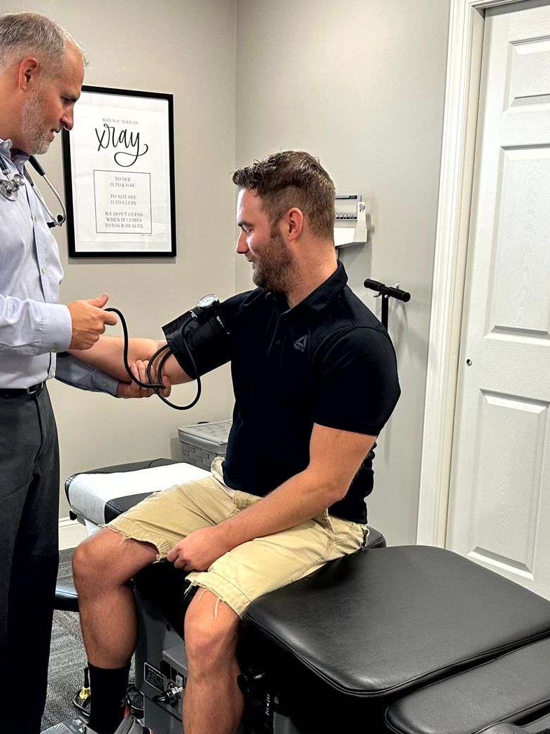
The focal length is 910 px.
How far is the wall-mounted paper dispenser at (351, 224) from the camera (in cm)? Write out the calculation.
Edges: (351, 194), (351, 244)
True size ≈ 17.7 cm
Apparent size = 244 - 194 = 50 px
Distance = focal length * true size / apparent size = 910 * 17.7 / 50 = 322.1 cm
